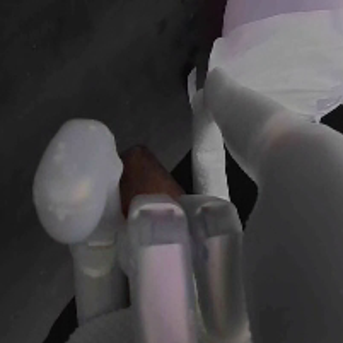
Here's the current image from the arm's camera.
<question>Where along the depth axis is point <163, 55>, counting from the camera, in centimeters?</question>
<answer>About 21.7 centimeters.</answer>
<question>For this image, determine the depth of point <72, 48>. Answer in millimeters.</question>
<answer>147 millimeters from the camera.</answer>
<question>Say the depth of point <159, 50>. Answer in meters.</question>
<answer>0.208 meters.</answer>
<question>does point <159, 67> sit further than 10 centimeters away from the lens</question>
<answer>yes</answer>
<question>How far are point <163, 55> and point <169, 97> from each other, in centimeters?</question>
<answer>Roughly 5.9 centimeters in a straight line.</answer>
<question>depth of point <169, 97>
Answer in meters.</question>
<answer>That's 0.271 meters.</answer>
